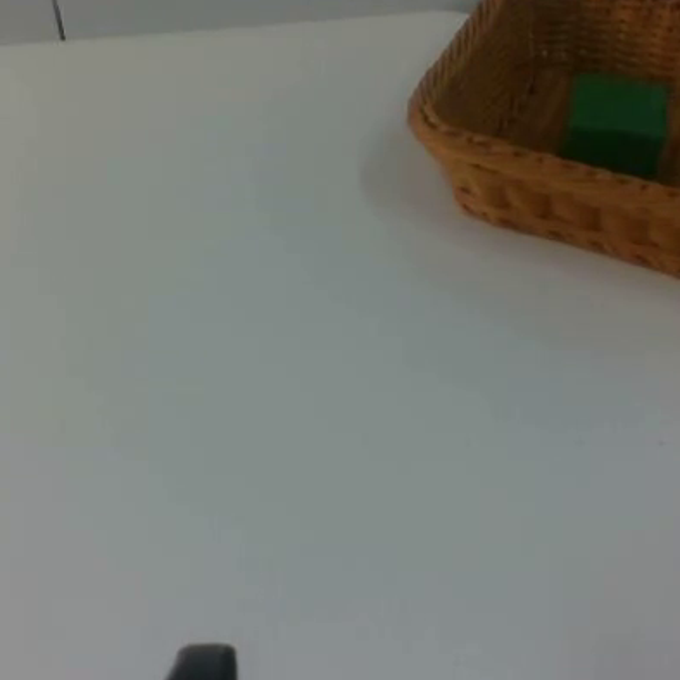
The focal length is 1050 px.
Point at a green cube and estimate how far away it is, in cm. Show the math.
Pixel: (617, 113)
Endpoints: (570, 115), (665, 134)
Size in the image = sqrt((665 - 570)^2 + (134 - 115)^2) = 97 px
Actual size ≈ 4.8 cm
Distance = focal length * actual size / size in the image = 1050 * 4.8 / 97 = 52.0 cm
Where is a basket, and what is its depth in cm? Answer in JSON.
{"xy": [487, 111], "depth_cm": 62.1}
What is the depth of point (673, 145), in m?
0.616
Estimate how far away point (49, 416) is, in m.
0.519
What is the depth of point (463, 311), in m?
0.554
